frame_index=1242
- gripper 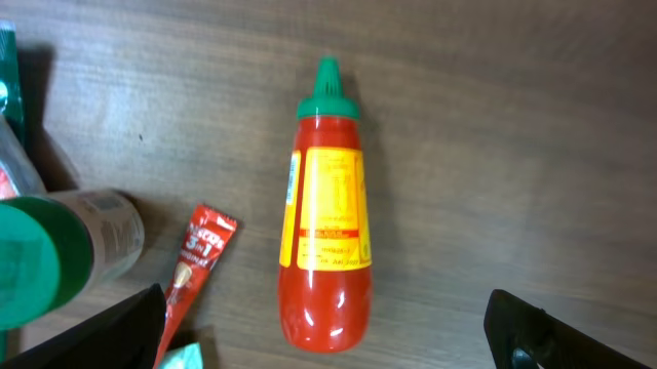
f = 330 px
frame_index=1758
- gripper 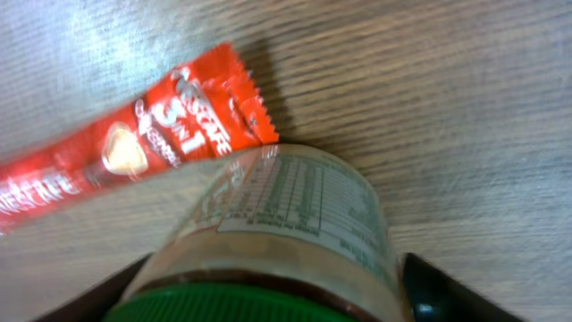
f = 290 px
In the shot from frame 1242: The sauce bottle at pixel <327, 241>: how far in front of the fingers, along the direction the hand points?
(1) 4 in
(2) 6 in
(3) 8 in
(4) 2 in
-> 1
